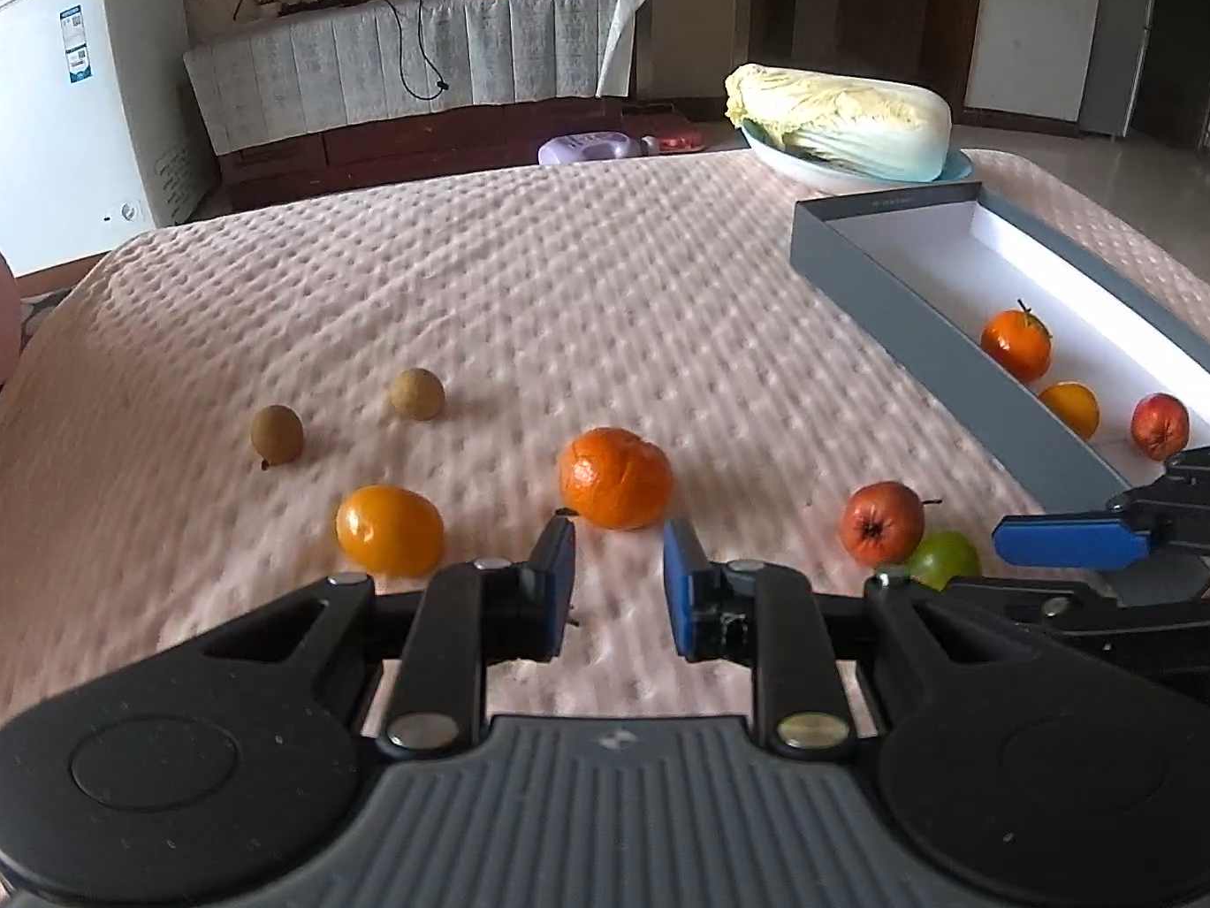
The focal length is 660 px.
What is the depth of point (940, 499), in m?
0.249
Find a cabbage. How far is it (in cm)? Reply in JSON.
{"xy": [888, 131], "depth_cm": 46.7}
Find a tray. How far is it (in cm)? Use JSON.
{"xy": [923, 263], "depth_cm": 40.1}
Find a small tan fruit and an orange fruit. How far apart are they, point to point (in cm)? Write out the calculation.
Small tan fruit: pixel (417, 394), depth ≈ 27.9 cm
Orange fruit: pixel (619, 482), depth ≈ 22.4 cm
Gap in the image plane ≈ 9.3 cm
Depth gap = 27.9 - 22.4 = 5.5 cm
Straight-line distance = sqrt(gap in the image plane^2 + depth gap^2) = sqrt(9.3^2 + 5.5^2) = 10.8 cm
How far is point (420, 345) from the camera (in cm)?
33.1
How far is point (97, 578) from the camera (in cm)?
20.2
